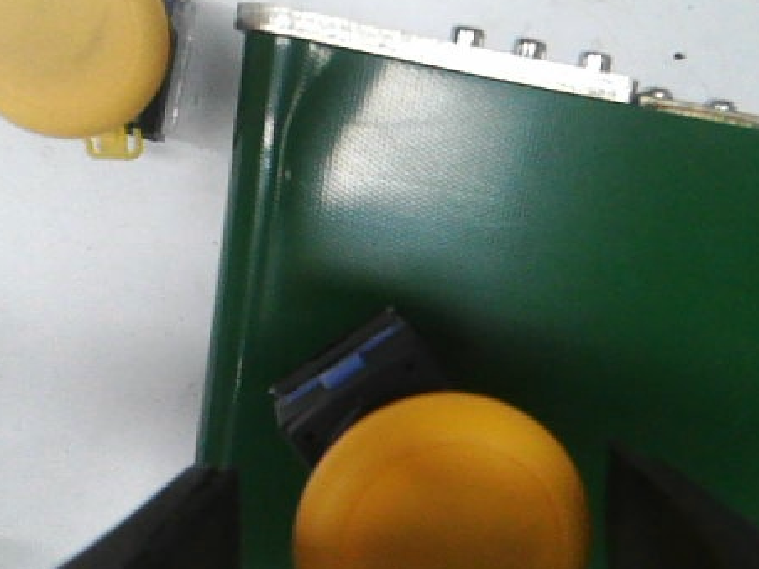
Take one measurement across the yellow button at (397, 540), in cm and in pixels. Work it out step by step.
Actual span: about 4.3 cm
Endpoints: (294, 540), (588, 540)
Span in the image = 588 - 294 = 294 px
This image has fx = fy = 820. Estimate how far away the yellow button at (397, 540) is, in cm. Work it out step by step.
Distance from the camera = focal length * actual span / span in the image = 820 * 4.3 / 294 = 12.0 cm
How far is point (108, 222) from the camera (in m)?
0.229
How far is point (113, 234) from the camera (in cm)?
22.9
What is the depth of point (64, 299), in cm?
23.1
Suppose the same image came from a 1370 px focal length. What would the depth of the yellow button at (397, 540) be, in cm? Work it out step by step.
Distance from the camera = focal length * actual span / span in the image = 1370 * 4.3 / 294 = 20.0 cm
